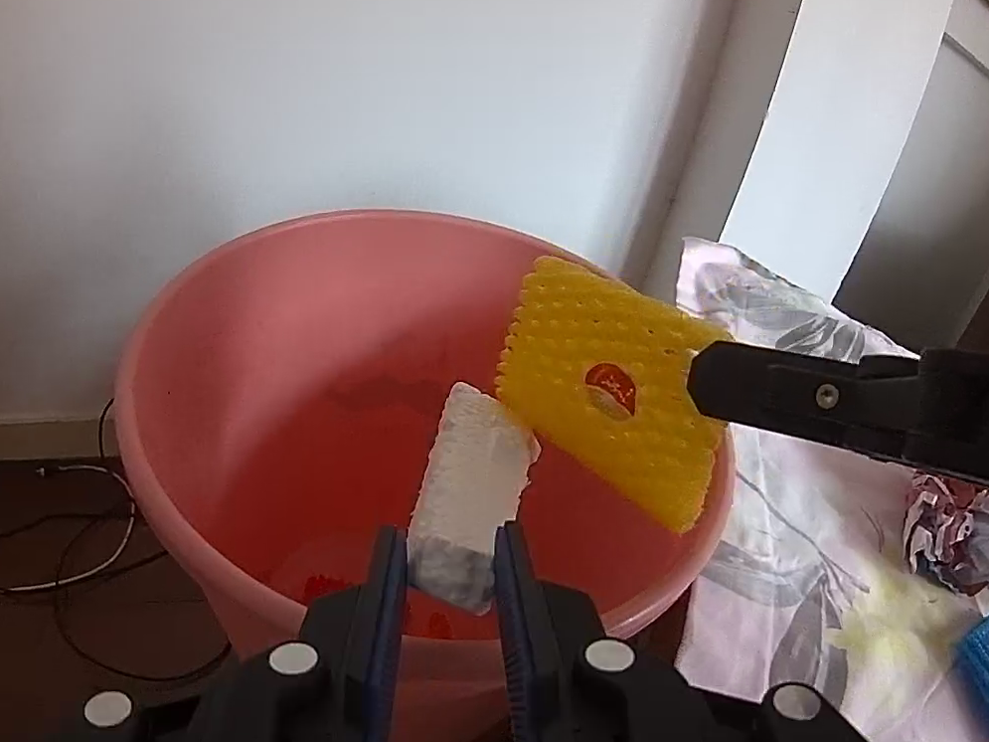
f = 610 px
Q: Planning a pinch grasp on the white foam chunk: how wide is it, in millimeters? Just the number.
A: 24
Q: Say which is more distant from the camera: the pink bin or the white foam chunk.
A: pink bin
